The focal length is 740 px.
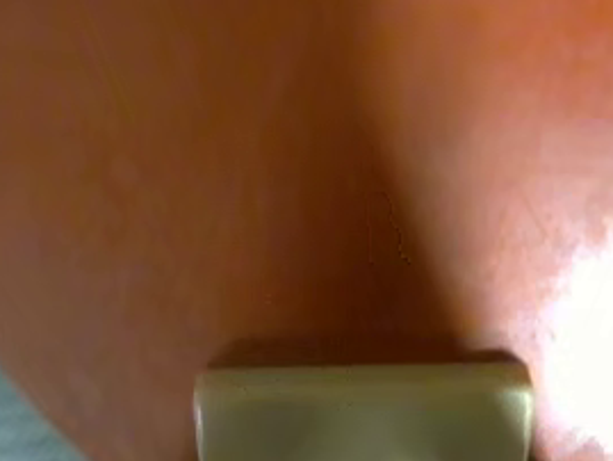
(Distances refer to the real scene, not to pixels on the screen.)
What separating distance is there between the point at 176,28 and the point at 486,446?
2.03 inches

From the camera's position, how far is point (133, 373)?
0.091m

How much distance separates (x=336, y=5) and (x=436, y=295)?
3.4 centimetres

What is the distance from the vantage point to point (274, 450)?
7.3 centimetres

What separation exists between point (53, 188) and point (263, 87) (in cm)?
2.6

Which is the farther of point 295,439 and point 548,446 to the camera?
point 548,446

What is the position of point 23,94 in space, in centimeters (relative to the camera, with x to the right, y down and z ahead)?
(-2.9, -1.4, 7.9)

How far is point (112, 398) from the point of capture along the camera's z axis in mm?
93

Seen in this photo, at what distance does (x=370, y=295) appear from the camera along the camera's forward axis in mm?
86

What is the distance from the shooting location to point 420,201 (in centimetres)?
8.1

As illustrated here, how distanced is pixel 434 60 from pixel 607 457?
57 mm

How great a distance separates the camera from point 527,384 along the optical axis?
0.230 feet

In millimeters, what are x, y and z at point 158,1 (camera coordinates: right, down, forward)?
(-14, -23, 74)

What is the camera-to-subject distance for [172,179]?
0.267ft

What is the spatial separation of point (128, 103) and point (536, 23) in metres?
0.043

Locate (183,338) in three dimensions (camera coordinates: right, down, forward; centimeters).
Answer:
(-1.4, 1.3, 8.9)

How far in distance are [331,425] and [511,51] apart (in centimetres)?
4.1

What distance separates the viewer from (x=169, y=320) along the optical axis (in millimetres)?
88

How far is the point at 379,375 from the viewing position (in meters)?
0.071
